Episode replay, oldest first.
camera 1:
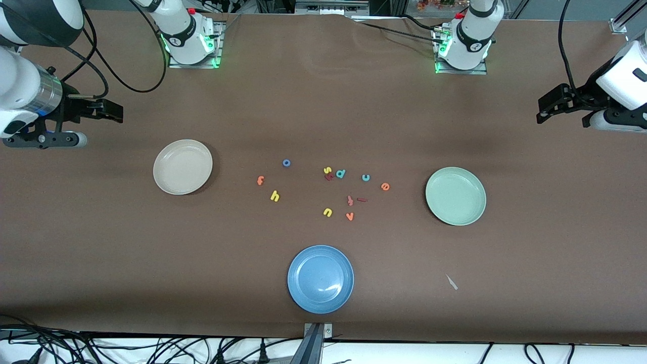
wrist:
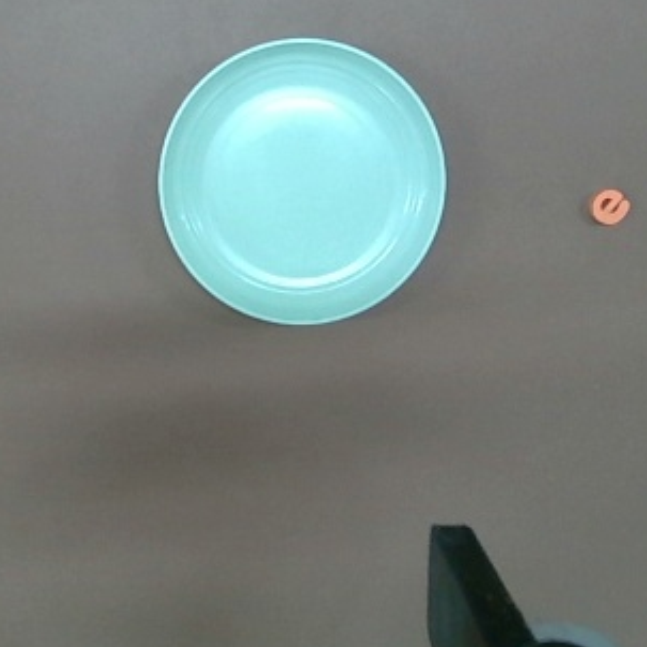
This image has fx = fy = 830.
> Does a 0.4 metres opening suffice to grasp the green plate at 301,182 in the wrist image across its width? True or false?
true
